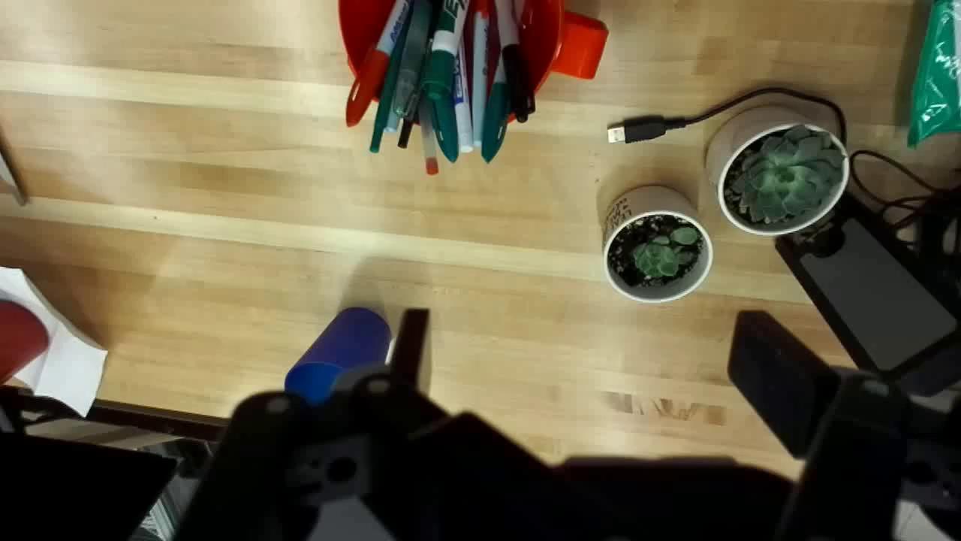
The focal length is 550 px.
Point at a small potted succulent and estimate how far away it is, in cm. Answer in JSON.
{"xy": [658, 252], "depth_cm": 42.5}
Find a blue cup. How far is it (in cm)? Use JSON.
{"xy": [348, 350], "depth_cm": 49.8}
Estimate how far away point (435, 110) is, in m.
0.352
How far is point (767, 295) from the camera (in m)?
0.489
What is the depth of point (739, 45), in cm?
38.9
